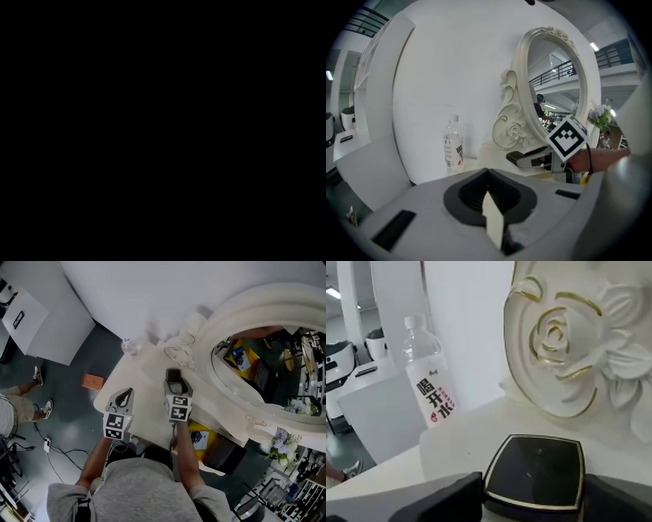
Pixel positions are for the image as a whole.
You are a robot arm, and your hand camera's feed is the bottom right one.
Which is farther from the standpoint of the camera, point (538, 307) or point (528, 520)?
point (538, 307)

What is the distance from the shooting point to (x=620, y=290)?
73 millimetres

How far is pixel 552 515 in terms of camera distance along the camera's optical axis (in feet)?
0.298

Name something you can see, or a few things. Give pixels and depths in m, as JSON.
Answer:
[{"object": "carved rose", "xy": [555, 343], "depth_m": 0.113}, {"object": "black compact", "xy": [535, 476], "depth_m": 0.095}, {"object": "labelled bottle", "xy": [432, 388], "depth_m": 0.257}]

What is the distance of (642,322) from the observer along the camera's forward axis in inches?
2.74

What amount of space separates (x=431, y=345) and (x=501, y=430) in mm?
160

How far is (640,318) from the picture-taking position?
0.230ft

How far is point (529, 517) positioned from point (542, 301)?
15.9 cm

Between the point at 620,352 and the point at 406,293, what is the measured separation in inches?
39.86

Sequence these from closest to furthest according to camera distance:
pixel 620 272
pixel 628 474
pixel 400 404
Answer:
pixel 620 272 < pixel 628 474 < pixel 400 404

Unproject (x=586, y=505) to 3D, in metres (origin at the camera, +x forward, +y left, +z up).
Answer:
(0.074, -0.052, -0.066)

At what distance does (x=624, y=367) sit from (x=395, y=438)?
116.6cm

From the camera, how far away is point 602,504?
0.183 feet

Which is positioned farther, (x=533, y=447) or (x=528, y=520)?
(x=533, y=447)

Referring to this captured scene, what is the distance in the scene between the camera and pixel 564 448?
0.342 ft

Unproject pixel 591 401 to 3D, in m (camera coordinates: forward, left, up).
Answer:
(0.117, -0.081, -0.009)

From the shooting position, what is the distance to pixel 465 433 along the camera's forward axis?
0.645 ft

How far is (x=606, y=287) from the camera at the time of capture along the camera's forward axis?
80mm
